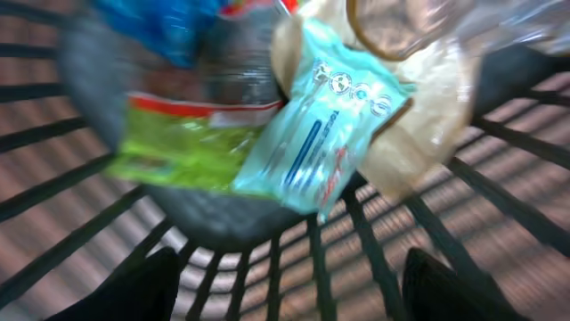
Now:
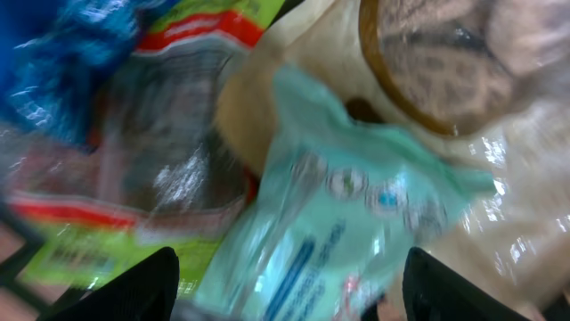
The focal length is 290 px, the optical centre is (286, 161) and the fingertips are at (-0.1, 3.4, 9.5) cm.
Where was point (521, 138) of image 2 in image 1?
[426, 64]
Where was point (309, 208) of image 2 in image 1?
[319, 98]
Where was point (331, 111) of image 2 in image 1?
[333, 42]
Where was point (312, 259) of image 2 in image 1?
[319, 133]
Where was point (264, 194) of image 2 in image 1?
[295, 90]
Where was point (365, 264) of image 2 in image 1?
[350, 136]
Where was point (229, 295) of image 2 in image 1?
[265, 164]
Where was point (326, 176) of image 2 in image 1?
[329, 77]
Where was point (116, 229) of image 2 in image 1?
[197, 118]
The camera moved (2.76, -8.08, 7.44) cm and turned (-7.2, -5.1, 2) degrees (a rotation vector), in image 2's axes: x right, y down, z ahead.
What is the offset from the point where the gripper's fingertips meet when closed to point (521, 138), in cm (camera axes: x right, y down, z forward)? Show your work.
Match in image 1: (426, 64)
Lens distortion: small
Without the rotation = (426, 64) rotated by (7.2, 5.1, -2) degrees = (464, 9)
Shift in y = 9 - 138 = -129 px
Pixels from centre = 9 - 161 = -152 px
Depth = (focal length · move down - pixels from centre · move ahead) / shift = (290 · (-8.08) - (-152) · 7.44) / (-129) = (-2343.2 - (-1130.88)) / (-129) = -1212.32 / (-129) = 9.4 cm
Right of the camera = (x - centre x) · depth / focal length = (521 - 286) · 9.4 / 290 = 7.6 cm
Down from the camera = (y - centre y) · depth / focal length = (138 - 161) · 9.4 / 290 = -0.7 cm
From the fingertips = (right, down, depth) - fingertips = (7.6, -0.7, 9.4) - (-0.1, 3.4, 9.5) = (7.7, -4.1, -0.1) cm
Between the fingers? no
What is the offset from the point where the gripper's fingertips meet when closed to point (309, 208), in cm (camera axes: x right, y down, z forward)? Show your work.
Match in image 1: (319, 98)
Lens distortion: small
Without the rotation = (319, 98) rotated by (7.2, 5.1, -2) degrees = (344, 56)
Shift in y = 56 - 208 = -152 px
Pixels from centre = 56 - 161 = -105 px
Depth = (focal length · move down - pixels from centre · move ahead) / shift = (290 · (-8.08) - (-105) · 7.44) / (-152) = (-2343.2 - (-781.2)) / (-152) = -1562 / (-152) = 10.3 cm
Right of the camera = (x - centre x) · depth / focal length = (309 - 286) · 10.3 / 290 = 0.8 cm
Down from the camera = (y - centre y) · depth / focal length = (208 - 161) · 10.3 / 290 = 1.7 cm
From the fingertips = (right, down, depth) - fingertips = (0.8, 1.7, 10.3) - (-0.1, 3.4, 9.5) = (0.9, -1.7, 0.8) cm
Between the fingers? maybe
